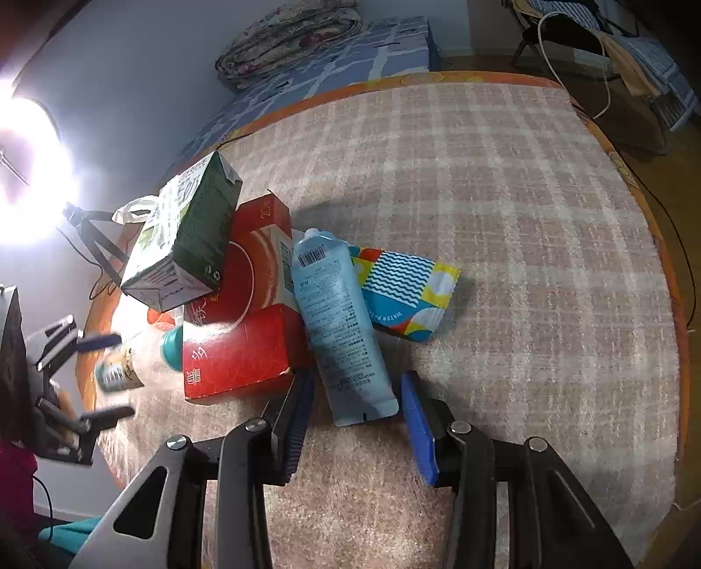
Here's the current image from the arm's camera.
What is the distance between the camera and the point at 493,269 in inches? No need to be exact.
5 inches
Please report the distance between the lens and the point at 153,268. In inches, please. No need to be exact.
5 inches
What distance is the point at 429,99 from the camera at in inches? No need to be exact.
8 inches
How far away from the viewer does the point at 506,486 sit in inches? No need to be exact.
3 inches
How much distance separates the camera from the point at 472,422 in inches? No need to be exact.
4 inches
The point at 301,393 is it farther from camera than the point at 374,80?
Nope
